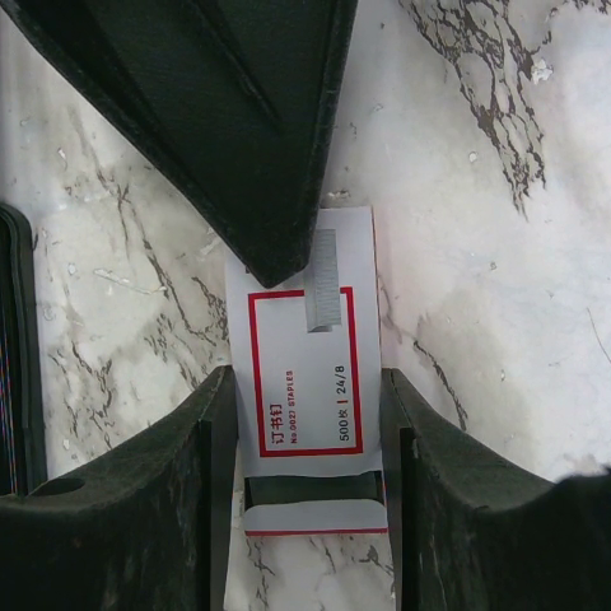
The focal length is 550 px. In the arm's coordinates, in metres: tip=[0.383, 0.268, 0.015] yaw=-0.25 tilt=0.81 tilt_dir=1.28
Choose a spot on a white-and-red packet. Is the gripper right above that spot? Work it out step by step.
White-and-red packet: at (302, 343)
Where the gripper would land: (314, 378)
Gap right in the image ≈ -0.004 m
Gap up in the image ≈ 0.010 m
Image right, in the arm's axes = (cos(yaw), sin(yaw)) = (cos(-0.25), sin(-0.25)) = (0.969, -0.247)
Image up, in the arm's axes = (-sin(yaw), cos(yaw)) = (0.247, 0.969)
Move = gap right · image right + gap up · image up = -0.004 · (0.969, -0.247) + 0.010 · (0.247, 0.969) = (-0.001, 0.011) m
Goal = tip + move = (0.383, 0.268) + (-0.001, 0.011) = (0.382, 0.279) m
Distance to move = √((-0.001)² + 0.011²) = 0.011 m
Lined up (within 0.02 m)? 0.011 < 0.02, so yes
